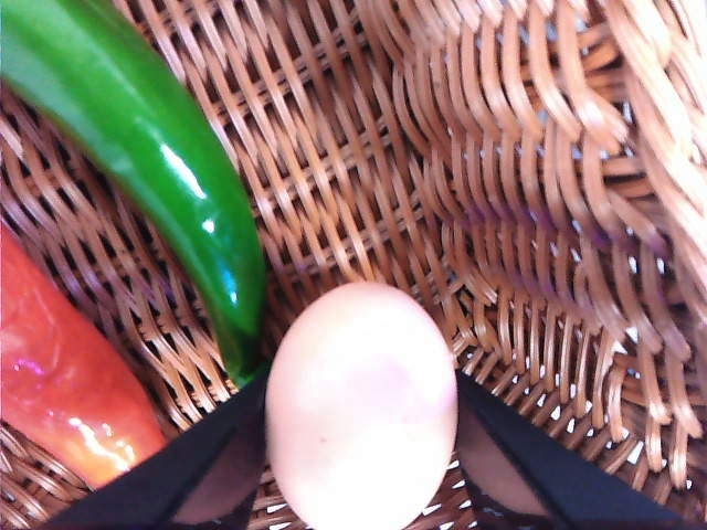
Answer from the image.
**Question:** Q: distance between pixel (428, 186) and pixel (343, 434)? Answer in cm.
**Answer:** 6.6 cm

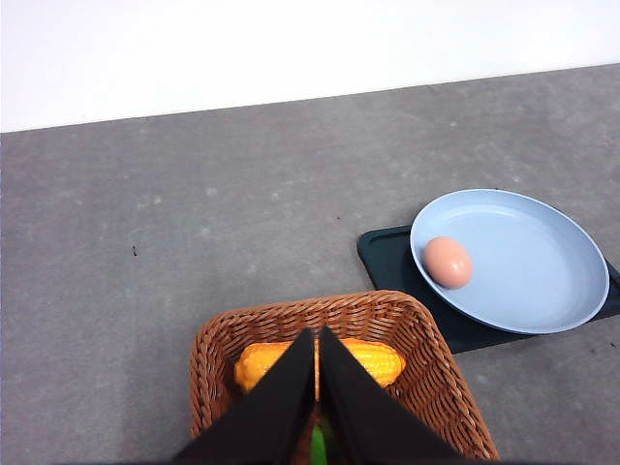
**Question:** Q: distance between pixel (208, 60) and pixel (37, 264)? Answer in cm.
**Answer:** 37.4 cm

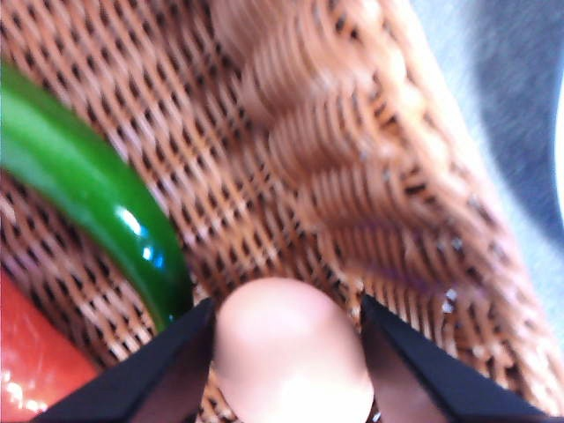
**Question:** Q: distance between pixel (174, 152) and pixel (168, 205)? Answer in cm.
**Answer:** 1.8 cm

